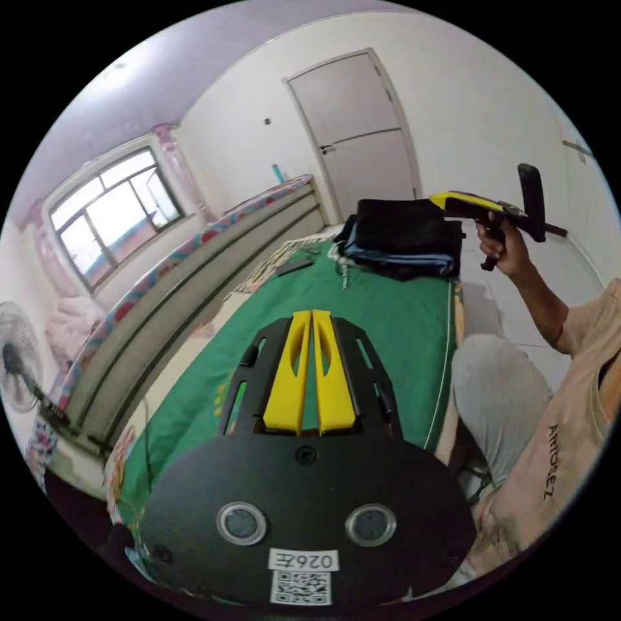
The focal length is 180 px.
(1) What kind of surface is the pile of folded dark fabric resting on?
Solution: A green cloth
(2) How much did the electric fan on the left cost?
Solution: The photo can't show what the fan cost, so I can't tell.
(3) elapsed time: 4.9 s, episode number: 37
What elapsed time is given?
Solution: The elapsed time given is 4.9 s.
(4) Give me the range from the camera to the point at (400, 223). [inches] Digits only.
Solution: 25.0
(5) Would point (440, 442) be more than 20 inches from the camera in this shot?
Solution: No.
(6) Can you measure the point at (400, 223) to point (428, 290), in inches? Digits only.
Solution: 12.0
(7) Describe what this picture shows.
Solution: A fisheye view of a room shows a black and yellow gripper over a green cloth with folded dark fabric on it, while a person on the right holds another black and yellow device, with a window, a fan and a door around them.
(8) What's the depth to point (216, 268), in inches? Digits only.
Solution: 55.5
